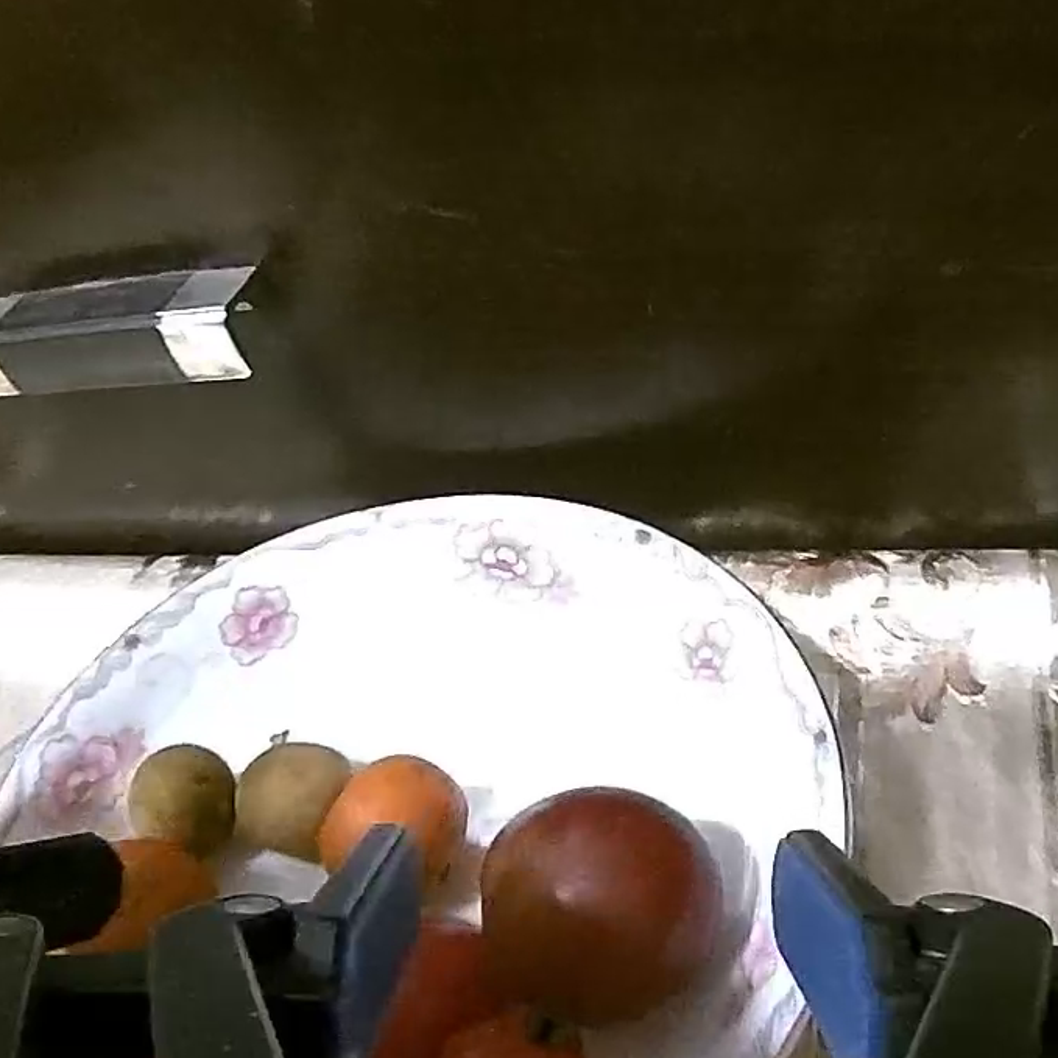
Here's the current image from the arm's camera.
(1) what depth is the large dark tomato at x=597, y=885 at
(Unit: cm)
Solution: 18 cm
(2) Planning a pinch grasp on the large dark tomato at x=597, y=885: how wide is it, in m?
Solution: 0.04 m
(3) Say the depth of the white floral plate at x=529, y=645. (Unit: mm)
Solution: 261 mm
